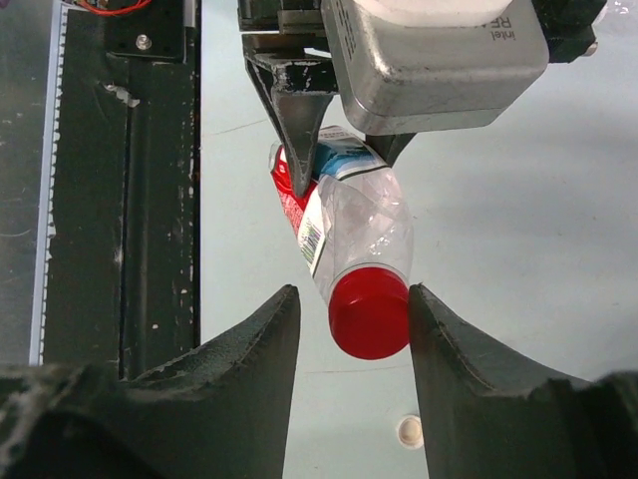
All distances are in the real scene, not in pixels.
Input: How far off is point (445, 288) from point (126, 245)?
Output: around 31.4 cm
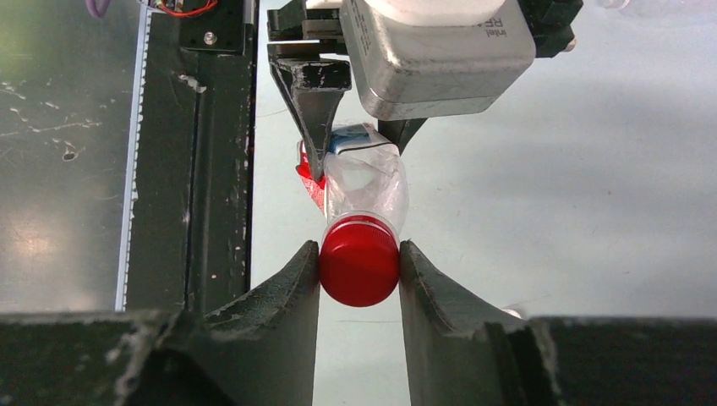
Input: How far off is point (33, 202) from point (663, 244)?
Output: around 74.8 cm
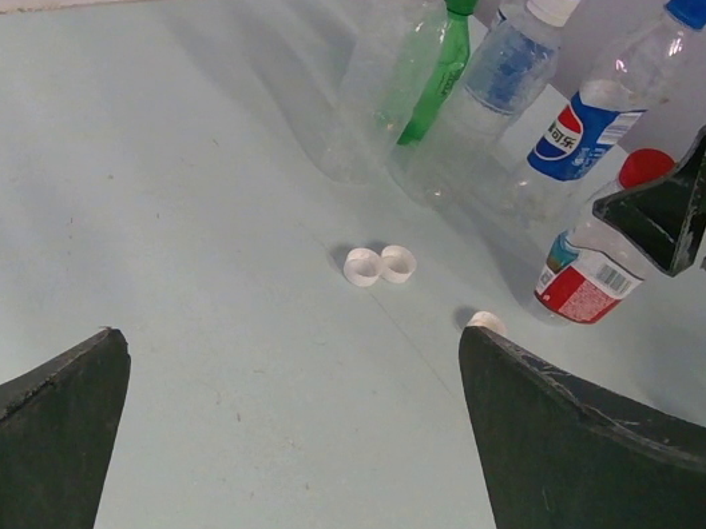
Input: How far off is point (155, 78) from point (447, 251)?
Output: around 33.0 cm
